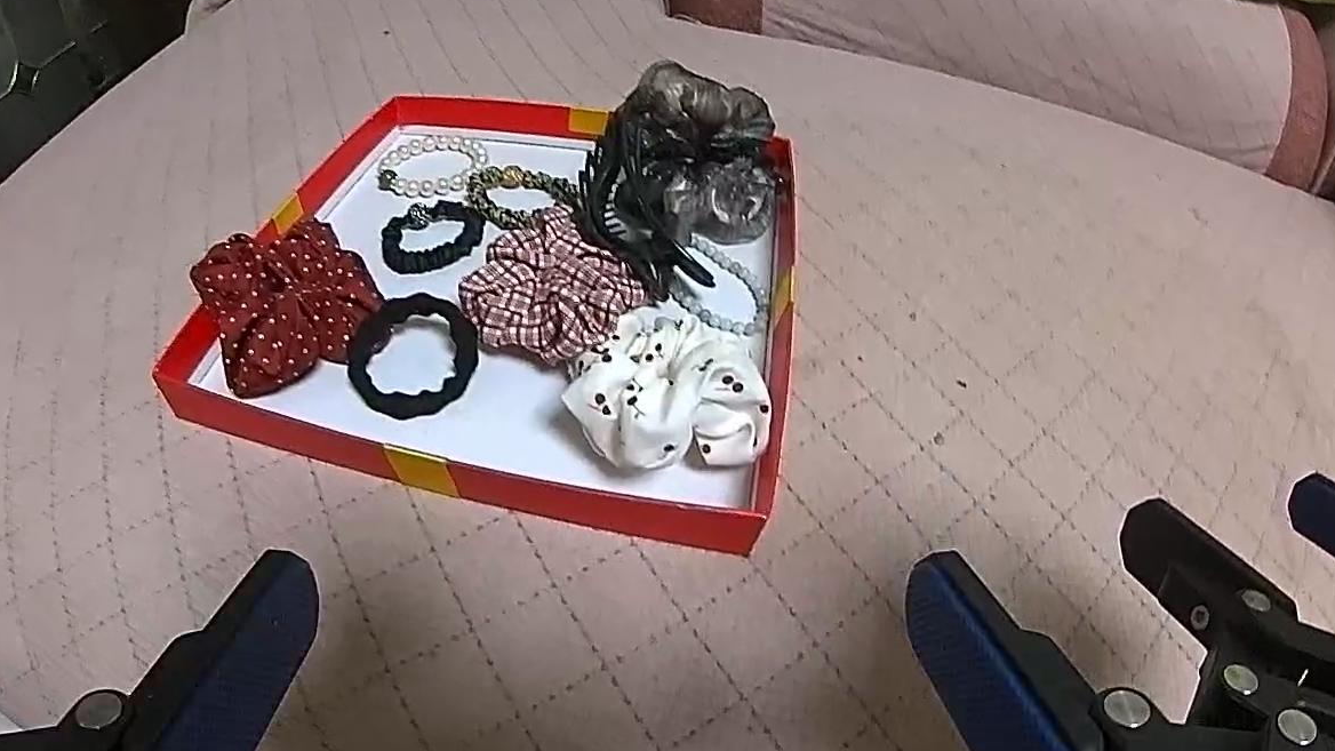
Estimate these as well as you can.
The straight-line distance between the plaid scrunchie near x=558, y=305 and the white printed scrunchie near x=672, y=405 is 7.7 centimeters.
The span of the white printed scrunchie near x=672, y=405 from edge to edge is 7.1 centimeters.
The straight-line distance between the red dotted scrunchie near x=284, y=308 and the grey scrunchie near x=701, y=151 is 23.0 centimeters.
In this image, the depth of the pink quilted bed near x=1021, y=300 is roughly 35.7 centimeters.
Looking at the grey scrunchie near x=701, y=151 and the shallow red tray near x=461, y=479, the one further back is the grey scrunchie.
